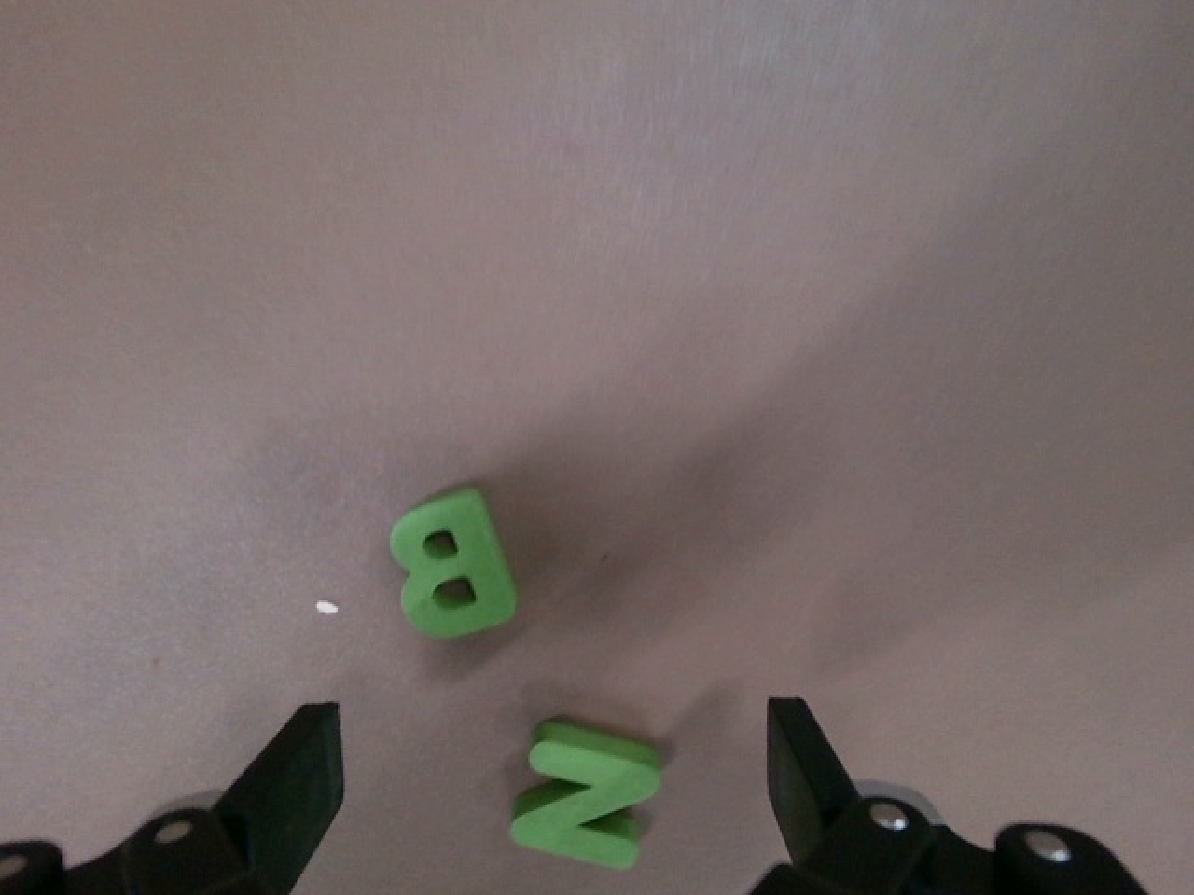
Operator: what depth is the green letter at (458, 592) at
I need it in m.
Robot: 0.168
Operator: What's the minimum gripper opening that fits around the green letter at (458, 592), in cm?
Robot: 2.2
